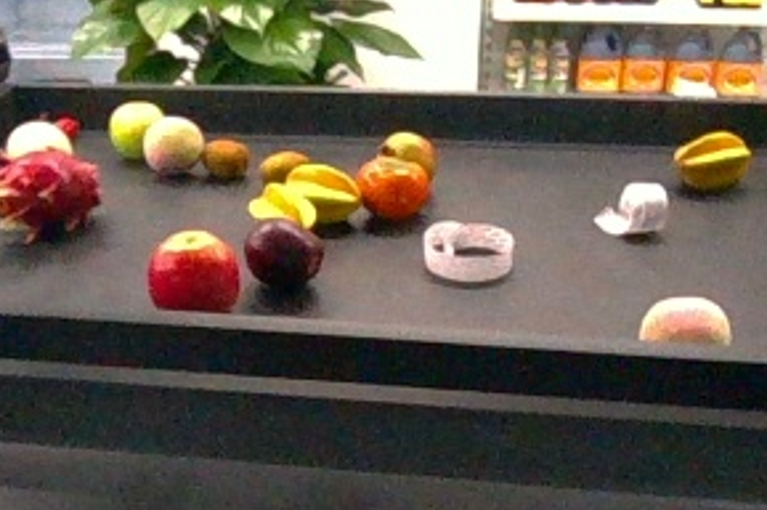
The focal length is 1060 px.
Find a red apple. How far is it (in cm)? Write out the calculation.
Location: (195, 266)
Endpoints: (149, 272), (240, 272)
Span in the image = 240 − 149 = 91 px
Physical span ≈ 9.1 cm
Distance = focal length × physical span ÷ span in the image = 1060 × 9.1 ÷ 91 = 106.0 cm
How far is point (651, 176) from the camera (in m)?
1.385
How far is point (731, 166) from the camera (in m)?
1.328
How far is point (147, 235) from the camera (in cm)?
125.6
